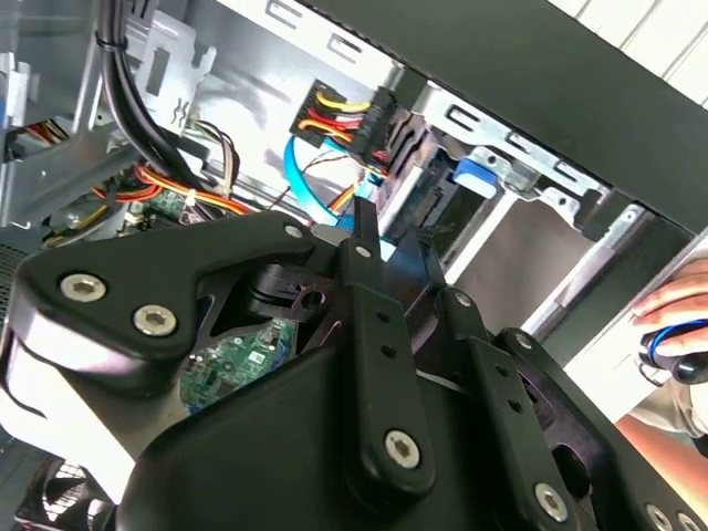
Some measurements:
What's the camera depth reading for the spot at pixel (330, 488)?
1. 3.8 inches
2. 6.0 inches
3. 9.6 inches
4. 2.4 inches
4.

The spot at pixel (68, 180) — depth?
1. 5.3 inches
2. 9.0 inches
3. 25.3 inches
4. 15.1 inches
2.

What is the distance between the spot at pixel (358, 402) and the spot at pixel (68, 180), measured point to point?
1. 9.0 inches
2. 23.1 inches
3. 14.4 inches
4. 36.9 inches
1.

Is the spot at pixel (278, 456) more in the foreground than the spot at pixel (376, 115)?
1. No
2. Yes
2.

how far between the spot at pixel (278, 456) and the spot at pixel (537, 319)
1. 4.3 inches
2. 6.5 inches
2.

What's the camera's distance to the spot at pixel (670, 333)?
1. 9.7 inches
2. 14.4 inches
3. 6.5 inches
4. 21.5 inches
2.

Tell me which of the spot at pixel (358, 402) and the spot at pixel (537, 319) is more distant from the lens.
1. the spot at pixel (537, 319)
2. the spot at pixel (358, 402)
1.

